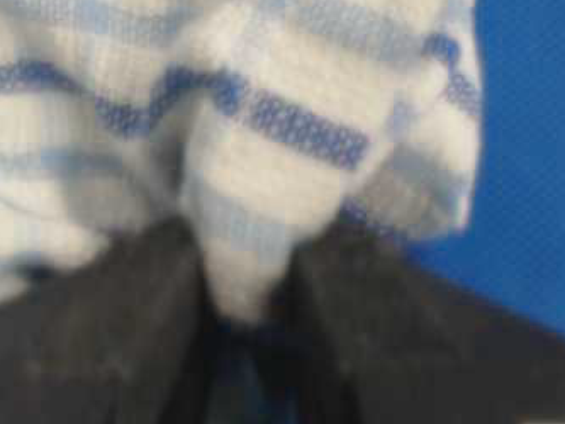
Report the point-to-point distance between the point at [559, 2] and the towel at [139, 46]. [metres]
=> 0.058 meters
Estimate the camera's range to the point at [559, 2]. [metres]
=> 0.150 meters
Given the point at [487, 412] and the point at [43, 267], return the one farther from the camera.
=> the point at [43, 267]
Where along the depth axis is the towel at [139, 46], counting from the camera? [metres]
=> 0.139 meters
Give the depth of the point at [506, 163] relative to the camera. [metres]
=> 0.149 meters
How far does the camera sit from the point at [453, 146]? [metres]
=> 0.133 meters
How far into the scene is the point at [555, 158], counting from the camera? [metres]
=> 0.149 meters
